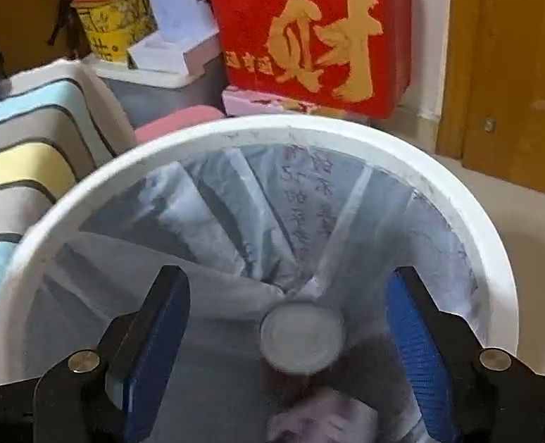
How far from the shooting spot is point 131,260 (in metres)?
0.263

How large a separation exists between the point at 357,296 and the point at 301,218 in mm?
64

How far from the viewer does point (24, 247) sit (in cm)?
20.5

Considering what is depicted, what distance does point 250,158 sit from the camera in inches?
10.36

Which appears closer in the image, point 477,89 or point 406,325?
point 406,325

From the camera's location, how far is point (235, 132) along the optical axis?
9.97 inches

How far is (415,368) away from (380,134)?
15.8 centimetres

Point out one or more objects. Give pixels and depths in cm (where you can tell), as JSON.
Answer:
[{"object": "purple carton", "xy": [318, 434]}, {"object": "white bin", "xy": [477, 224], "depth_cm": 17.3}, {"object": "red can", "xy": [301, 346]}]

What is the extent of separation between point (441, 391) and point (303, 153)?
0.193 metres

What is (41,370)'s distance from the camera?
178 mm

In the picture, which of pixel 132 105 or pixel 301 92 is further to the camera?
pixel 132 105

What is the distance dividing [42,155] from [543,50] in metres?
0.768

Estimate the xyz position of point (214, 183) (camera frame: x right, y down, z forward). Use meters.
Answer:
(-0.037, -0.024, 0.272)

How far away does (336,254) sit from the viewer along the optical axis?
0.947ft

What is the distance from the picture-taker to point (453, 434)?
0.066m

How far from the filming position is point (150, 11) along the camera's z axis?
0.971 m

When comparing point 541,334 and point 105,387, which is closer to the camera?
point 105,387

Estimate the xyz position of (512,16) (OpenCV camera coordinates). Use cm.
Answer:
(42.0, -34.5, 60.8)
